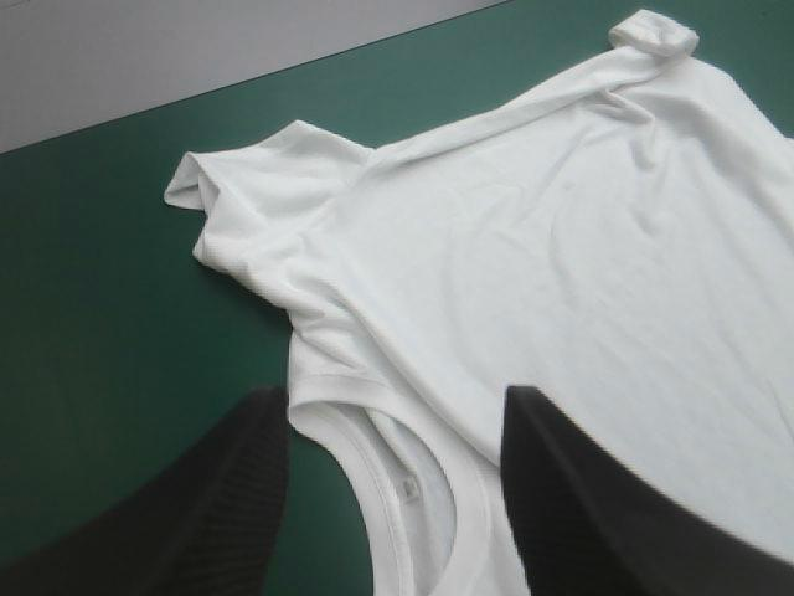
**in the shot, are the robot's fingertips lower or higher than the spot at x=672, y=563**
In the shot, the robot's fingertips appear higher than the spot at x=672, y=563.

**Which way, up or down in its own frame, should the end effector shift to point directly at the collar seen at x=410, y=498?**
It's down in the gripper's frame.

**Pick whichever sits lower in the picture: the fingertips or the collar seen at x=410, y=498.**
In the picture, the collar seen at x=410, y=498 appears lower than the fingertips.

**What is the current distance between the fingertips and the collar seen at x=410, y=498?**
I estimate 330 millimetres.

